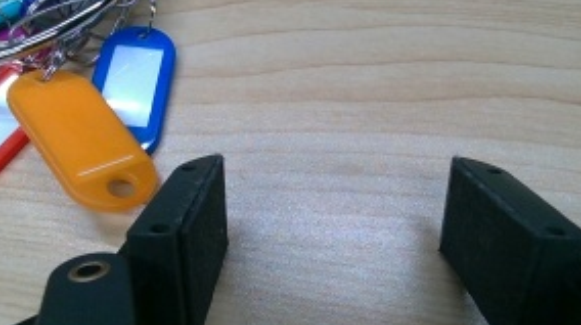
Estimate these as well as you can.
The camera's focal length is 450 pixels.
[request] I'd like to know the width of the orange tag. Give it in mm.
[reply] 20
